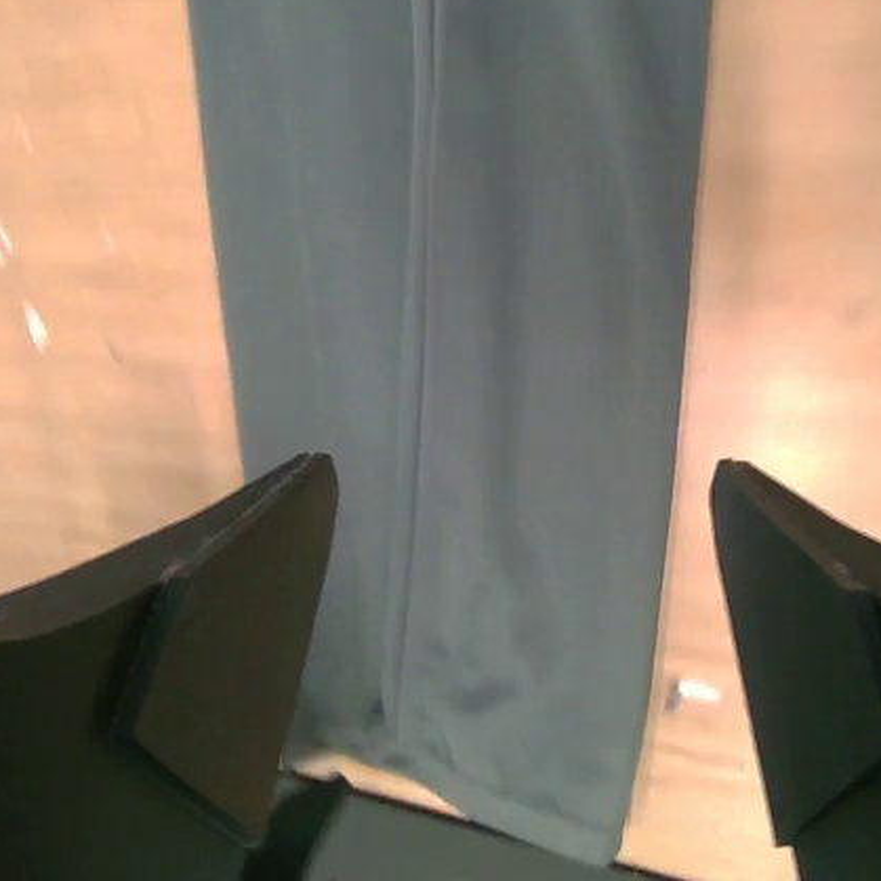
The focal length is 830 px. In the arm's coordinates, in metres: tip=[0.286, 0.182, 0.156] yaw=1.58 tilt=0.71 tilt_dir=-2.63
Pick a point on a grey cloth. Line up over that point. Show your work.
Grey cloth: pixel (453, 62)
Where the gripper would land: (689, 324)
Error right in the image ≈ -0.086 m
Error up in the image ≈ 0.086 m
Image right, in the arm's axes = (cos(yaw), sin(yaw)) = (cos(1.58), sin(1.58)) = (-0.009, 1.000)
Image up, in the arm's axes = (-sin(yaw), cos(yaw)) = (-1.000, -0.009)
Move = error right · image right + error up · image up = -0.086 · (-0.009, 1.000) + 0.086 · (-1.000, -0.009) = (-0.085, -0.087) m
New position = tip + move = (0.286, 0.182) + (-0.085, -0.087) = (0.201, 0.095) m
Distance to move = √((-0.085)² + (-0.087)²) = 0.122 m
Lined up to begin with (within 0.02 m)? 0.122 ≥ 0.02, so no
